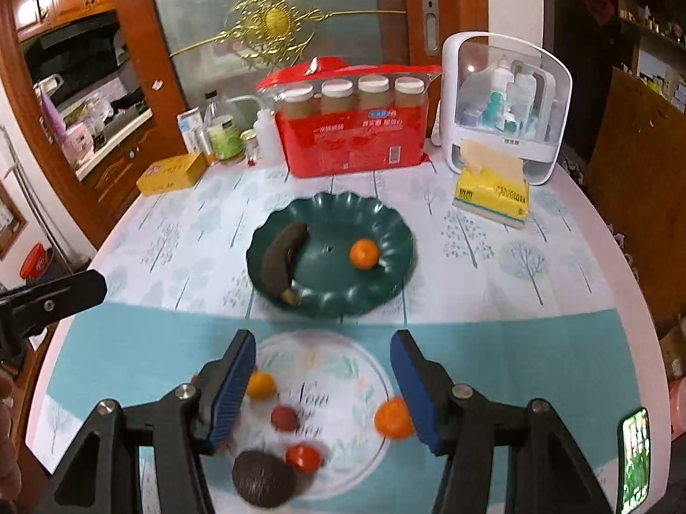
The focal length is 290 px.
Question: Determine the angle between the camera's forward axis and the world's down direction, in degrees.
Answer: 41

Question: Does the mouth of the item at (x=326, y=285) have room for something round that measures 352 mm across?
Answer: No

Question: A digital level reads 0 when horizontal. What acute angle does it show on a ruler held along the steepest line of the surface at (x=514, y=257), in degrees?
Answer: 0

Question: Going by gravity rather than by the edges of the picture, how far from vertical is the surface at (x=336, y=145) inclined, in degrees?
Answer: 8

